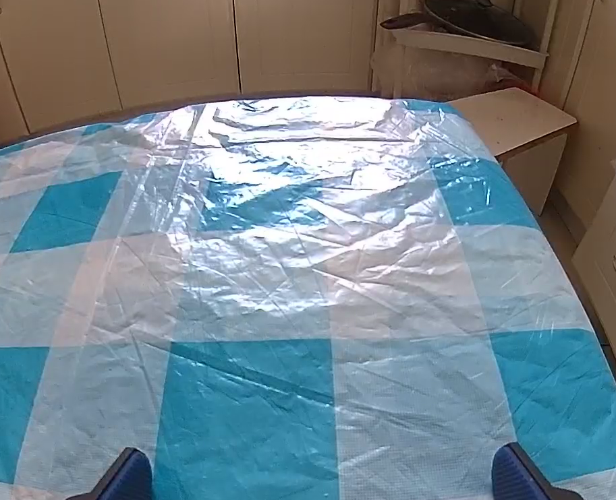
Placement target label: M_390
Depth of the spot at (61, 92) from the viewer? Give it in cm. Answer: Looks like 106 cm.
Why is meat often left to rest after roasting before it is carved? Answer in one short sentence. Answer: Resting helps the meat keep more of its juices when it is cut.
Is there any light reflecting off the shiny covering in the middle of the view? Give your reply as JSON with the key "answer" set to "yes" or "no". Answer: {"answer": "yes"}
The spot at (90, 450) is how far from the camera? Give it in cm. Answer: Depth: 11 cm.
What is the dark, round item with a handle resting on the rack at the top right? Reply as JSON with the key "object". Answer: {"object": "pan"}
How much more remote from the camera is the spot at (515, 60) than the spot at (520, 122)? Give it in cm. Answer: The spot at (515, 60) is 15 cm farther back.
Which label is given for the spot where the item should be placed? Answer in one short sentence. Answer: The placement target label is M_390.
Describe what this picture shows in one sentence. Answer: A table with a shiny blue and white checked plastic cover stands in a room with pale cabinets behind it and a rack in the far right corner.
